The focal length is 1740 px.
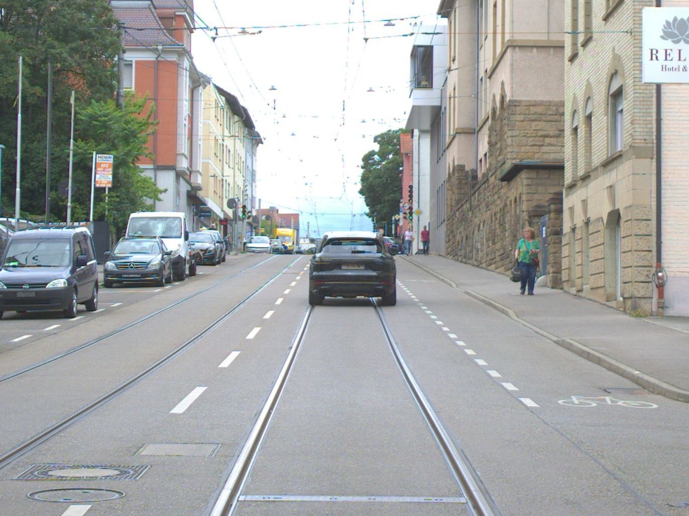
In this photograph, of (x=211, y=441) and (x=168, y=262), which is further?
(x=168, y=262)

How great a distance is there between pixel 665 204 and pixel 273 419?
20988mm

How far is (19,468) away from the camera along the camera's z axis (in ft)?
37.7

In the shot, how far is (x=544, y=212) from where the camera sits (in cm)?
5300

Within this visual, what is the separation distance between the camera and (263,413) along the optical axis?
15.7 metres

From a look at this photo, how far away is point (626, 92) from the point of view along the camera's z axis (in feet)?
123

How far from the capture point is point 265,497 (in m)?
10.3

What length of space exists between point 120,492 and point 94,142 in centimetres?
5983

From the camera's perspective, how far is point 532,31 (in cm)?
6045

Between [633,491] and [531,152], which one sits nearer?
[633,491]

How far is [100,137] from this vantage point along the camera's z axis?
7367 cm

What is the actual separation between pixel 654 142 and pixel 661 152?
0.27 meters

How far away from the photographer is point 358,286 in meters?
38.6

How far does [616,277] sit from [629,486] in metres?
28.0

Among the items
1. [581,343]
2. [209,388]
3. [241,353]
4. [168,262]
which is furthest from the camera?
[168,262]

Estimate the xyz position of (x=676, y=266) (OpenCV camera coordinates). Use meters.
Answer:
(6.60, 0.16, 34.53)

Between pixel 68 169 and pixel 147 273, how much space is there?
2033cm

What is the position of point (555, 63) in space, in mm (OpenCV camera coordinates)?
(7348, -6721, 60443)

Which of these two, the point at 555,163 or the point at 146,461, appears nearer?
the point at 146,461

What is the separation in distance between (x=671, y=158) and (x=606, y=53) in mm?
6551

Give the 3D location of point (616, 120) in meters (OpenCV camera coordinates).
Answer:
(6.13, -3.08, 39.09)

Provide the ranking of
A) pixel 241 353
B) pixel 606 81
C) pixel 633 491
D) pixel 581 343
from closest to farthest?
pixel 633 491
pixel 241 353
pixel 581 343
pixel 606 81

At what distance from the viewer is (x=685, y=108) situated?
3472 cm
